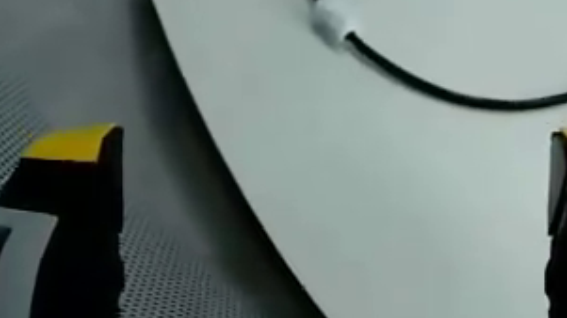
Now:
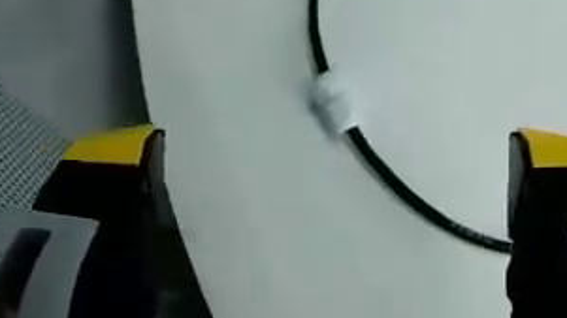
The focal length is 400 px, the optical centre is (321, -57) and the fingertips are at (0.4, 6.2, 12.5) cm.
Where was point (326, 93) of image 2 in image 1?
[323, 11]
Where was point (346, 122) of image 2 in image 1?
[343, 30]
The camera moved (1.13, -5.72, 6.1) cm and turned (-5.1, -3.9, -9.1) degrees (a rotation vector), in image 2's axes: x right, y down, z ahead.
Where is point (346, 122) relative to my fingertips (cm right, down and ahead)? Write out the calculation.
Match in image 1: (343, 30)
Lens distortion: too large to triangulate
Depth ≈ 18.4 cm
Right of the camera ≈ 1.2 cm
Down from the camera ≈ 8.9 cm
From the fingertips = (right, down, depth) - fingertips = (1.2, 8.9, 18.4) - (0.4, 6.2, 12.5) = (0.8, 2.7, 5.9) cm
If I closed now, would that point be between the fingertips? no
